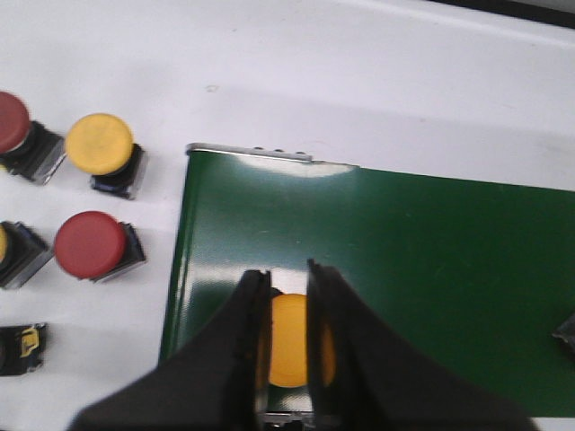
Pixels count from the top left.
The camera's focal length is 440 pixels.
By my estimate, point (443, 298) is 27.8 centimetres from the camera.
Point (246, 335) lies at roughly 8.1 centimetres from the camera.
By my estimate, point (176, 348) is 24.9 centimetres from the camera.
The vector from point (443, 298) to point (394, 203) has a length of 6.6 centimetres.
The depth of point (266, 85) is 36.3 centimetres.
Comparing point (394, 203) with point (355, 124), the nearer to the camera is point (394, 203).
